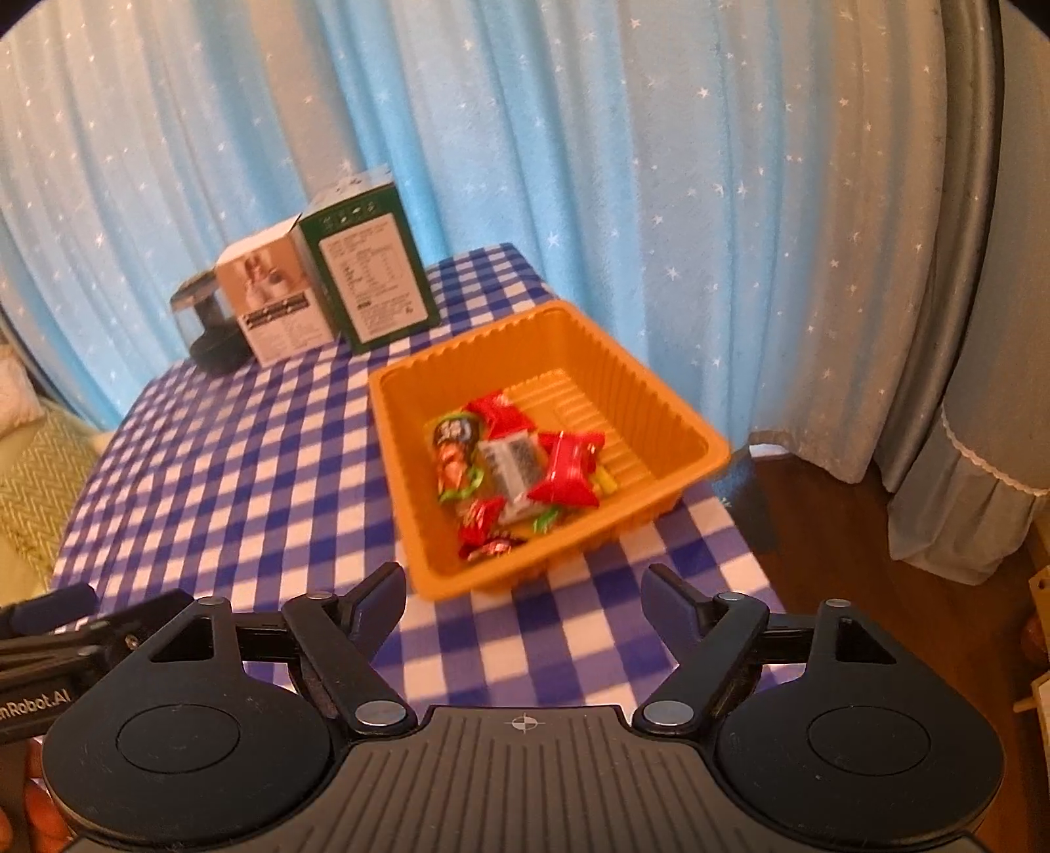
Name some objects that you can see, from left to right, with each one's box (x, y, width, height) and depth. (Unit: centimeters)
- green box: [297, 167, 143, 187]; 52.0 cm
- orange plastic basket: [369, 301, 361, 299]; 50.2 cm
- red snack packet: [459, 495, 47, 54]; 35.5 cm
- red snack packet: [465, 390, 71, 50]; 43.6 cm
- clear plastic snack packet: [477, 431, 68, 95]; 38.7 cm
- red snack packet: [528, 432, 77, 75]; 35.2 cm

